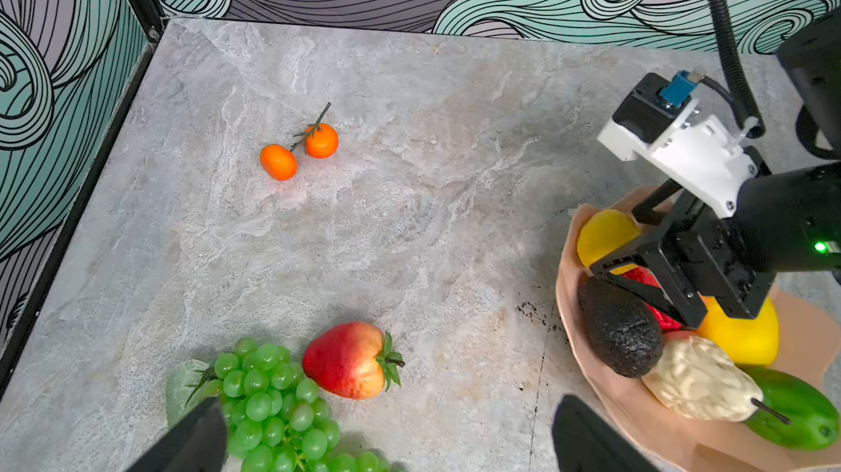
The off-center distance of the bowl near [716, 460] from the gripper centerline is 10.3 inches right.
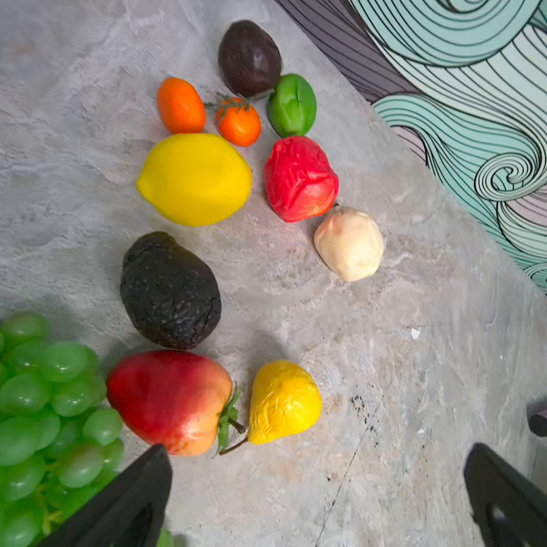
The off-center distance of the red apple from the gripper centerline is 0.5 inches left.
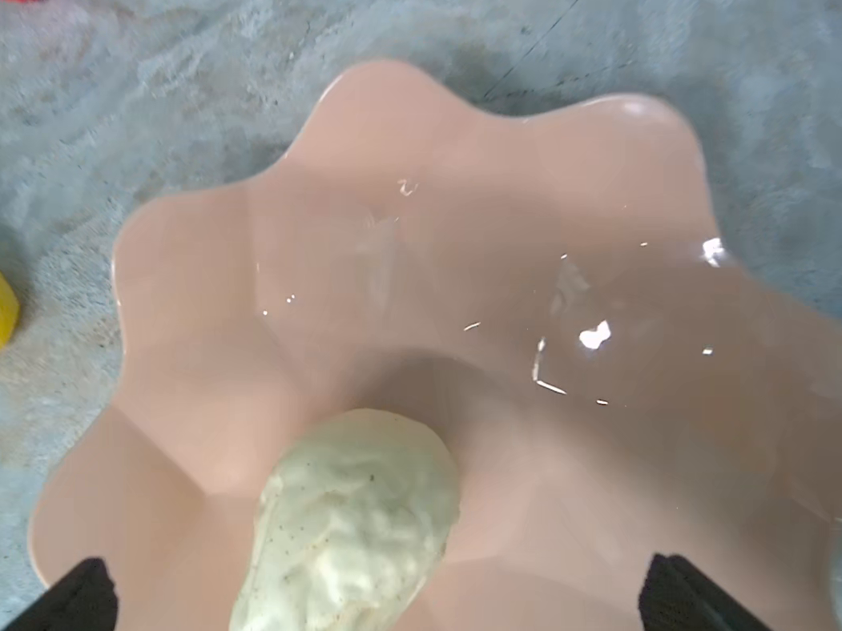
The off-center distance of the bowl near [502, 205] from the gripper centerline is 2.0 inches right.
